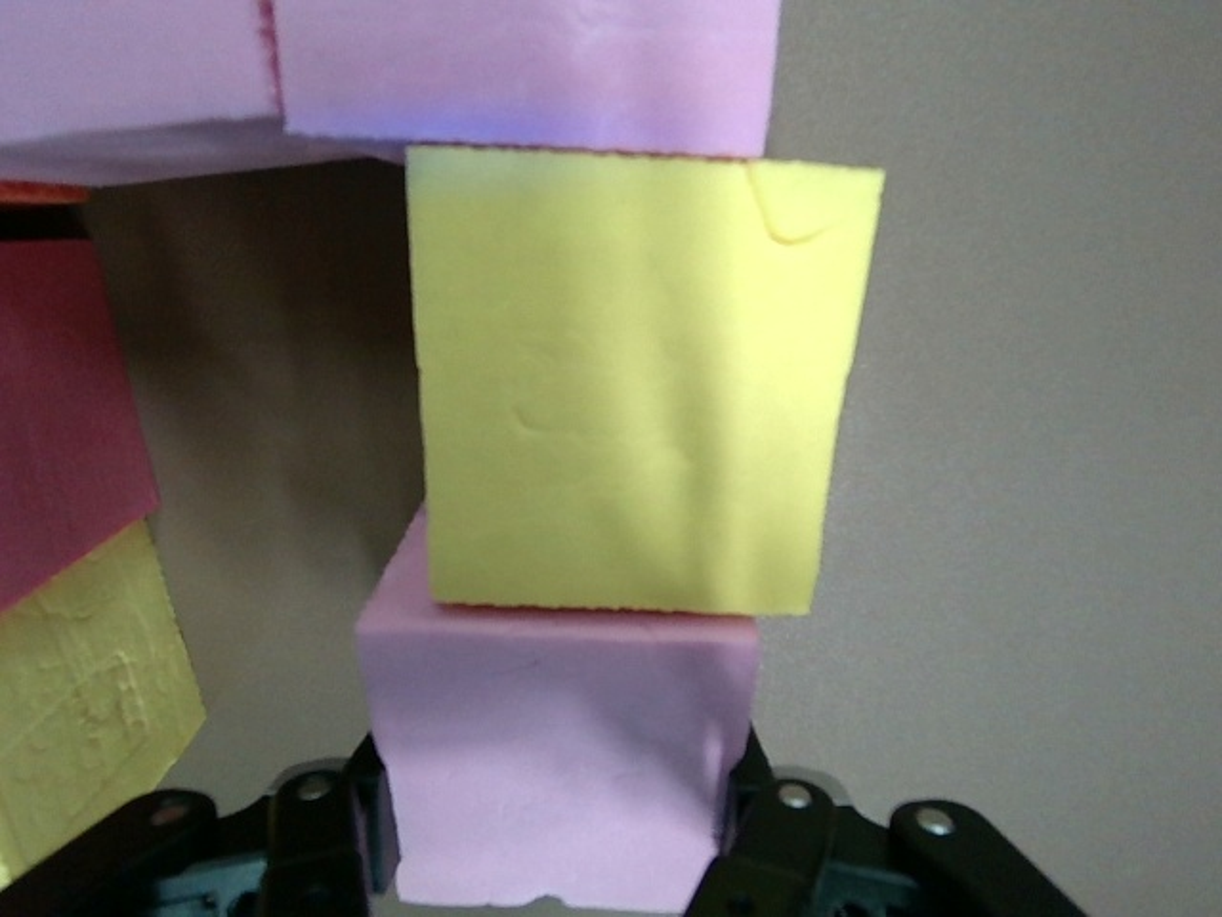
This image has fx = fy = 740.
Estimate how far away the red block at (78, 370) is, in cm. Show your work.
Physical size ≈ 6.3 cm
Edges: (78, 237), (78, 558)
Apparent size = 558 - 237 = 321 px
Depth = focal length · physical size / apparent size = 740 · 6.3 / 321 = 14.5 cm
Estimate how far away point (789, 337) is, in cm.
9.5
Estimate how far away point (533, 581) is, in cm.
10.5
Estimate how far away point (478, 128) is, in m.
0.087
